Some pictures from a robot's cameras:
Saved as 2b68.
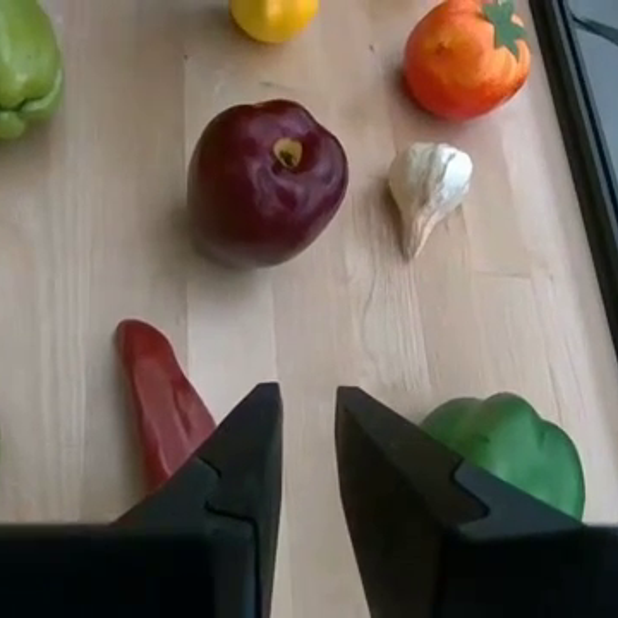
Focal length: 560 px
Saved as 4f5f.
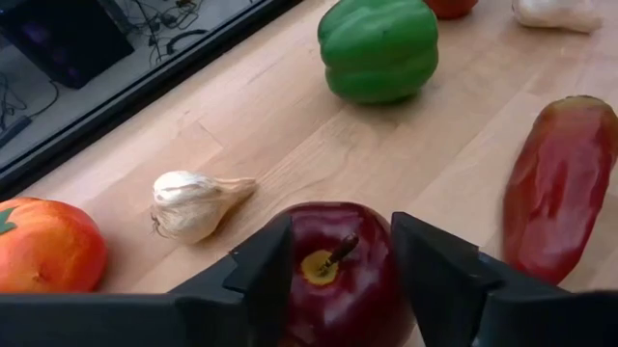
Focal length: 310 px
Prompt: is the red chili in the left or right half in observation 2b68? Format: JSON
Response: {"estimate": "left"}

